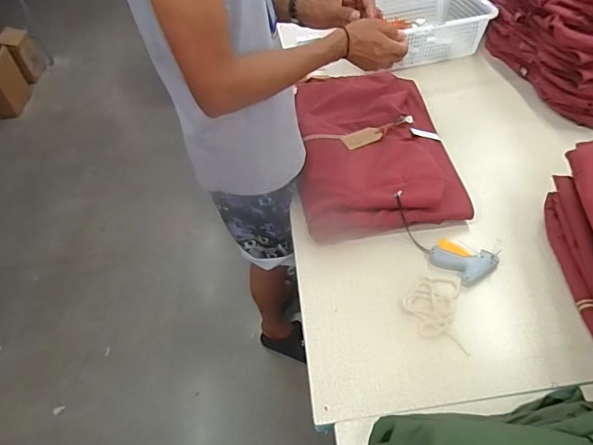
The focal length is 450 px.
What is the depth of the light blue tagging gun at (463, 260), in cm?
91.0
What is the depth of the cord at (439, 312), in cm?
84.2
